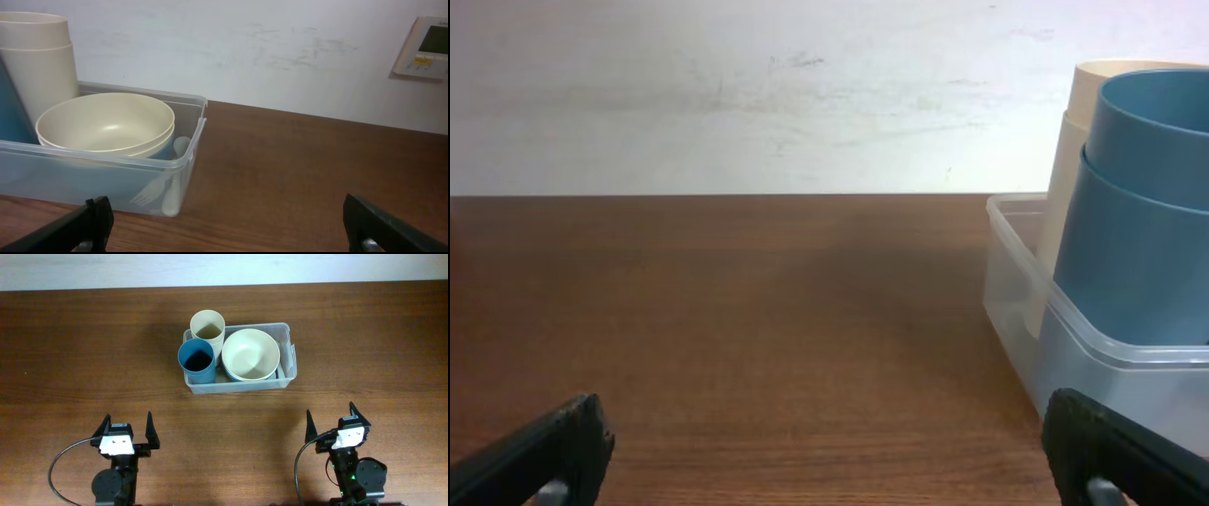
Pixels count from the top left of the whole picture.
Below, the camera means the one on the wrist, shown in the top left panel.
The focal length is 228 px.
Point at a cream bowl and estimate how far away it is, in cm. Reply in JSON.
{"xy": [105, 125], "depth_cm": 37.8}
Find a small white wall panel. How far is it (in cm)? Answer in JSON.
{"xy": [425, 45], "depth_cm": 49.0}
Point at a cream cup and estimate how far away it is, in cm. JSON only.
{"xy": [38, 63], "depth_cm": 28.5}
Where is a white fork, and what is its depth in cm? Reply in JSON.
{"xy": [151, 189], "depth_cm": 25.8}
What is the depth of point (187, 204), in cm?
30.9
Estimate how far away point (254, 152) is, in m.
0.435
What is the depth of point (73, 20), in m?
0.591
